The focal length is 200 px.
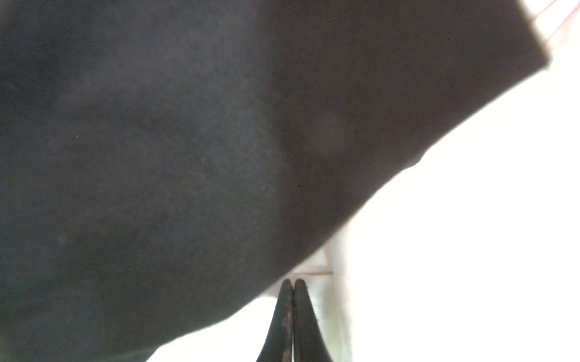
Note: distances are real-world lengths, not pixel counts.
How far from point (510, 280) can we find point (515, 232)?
0.089 feet

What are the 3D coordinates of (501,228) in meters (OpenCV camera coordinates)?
(0.114, 0.026, 0.110)

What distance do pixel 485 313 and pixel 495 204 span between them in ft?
0.20

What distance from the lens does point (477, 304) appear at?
11.5cm

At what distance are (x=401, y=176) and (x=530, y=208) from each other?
0.263ft

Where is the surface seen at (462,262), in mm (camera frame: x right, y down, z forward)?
(93, 43, 110)

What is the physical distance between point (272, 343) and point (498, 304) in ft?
0.46

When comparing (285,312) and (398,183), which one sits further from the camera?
(398,183)

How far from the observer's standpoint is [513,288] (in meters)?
0.12

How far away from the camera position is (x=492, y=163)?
0.340ft

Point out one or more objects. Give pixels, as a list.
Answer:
- folded black t-shirt (157,157)

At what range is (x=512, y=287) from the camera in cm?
11.7

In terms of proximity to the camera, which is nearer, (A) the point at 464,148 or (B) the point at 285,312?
(B) the point at 285,312

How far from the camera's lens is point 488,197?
10.6cm

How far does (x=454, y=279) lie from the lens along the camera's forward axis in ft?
0.36

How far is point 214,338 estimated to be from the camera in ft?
0.31

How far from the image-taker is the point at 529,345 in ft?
0.41

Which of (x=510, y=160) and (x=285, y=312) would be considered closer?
(x=285, y=312)
